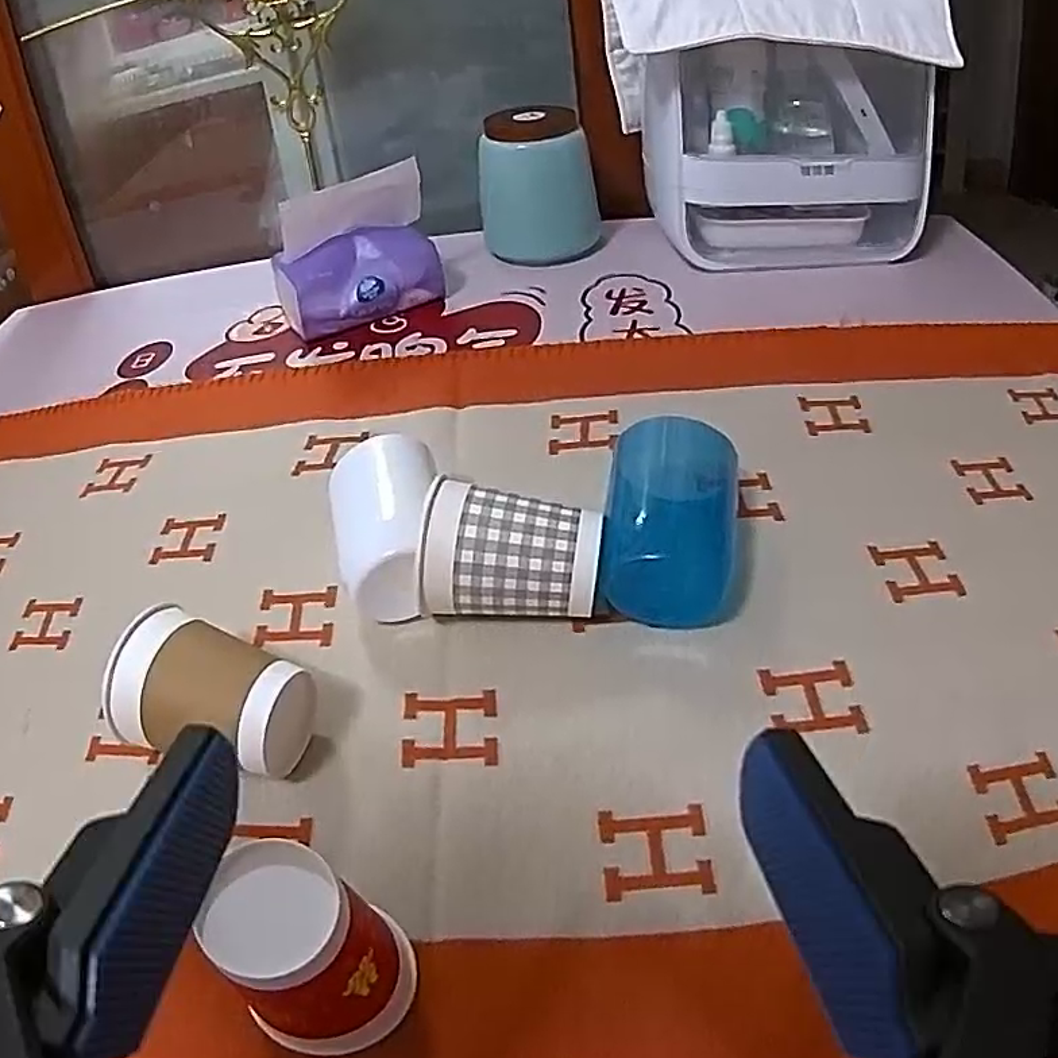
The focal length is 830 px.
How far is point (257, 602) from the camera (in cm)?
46.0
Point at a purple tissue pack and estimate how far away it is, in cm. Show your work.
Pixel: (362, 273)
Opposite edges: (280, 300), (437, 250)
Apparent size = √((437 − 280)² + (300 − 250)²) = 165 px
True size ≈ 14.2 cm
Depth = focal length × true size / apparent size = 830 × 14.2 / 165 = 71.4 cm
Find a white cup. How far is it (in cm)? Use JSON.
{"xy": [385, 481], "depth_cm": 43.4}
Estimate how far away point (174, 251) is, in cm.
89.6
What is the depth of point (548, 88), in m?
0.781
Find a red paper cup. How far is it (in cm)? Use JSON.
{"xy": [324, 968], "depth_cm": 23.4}
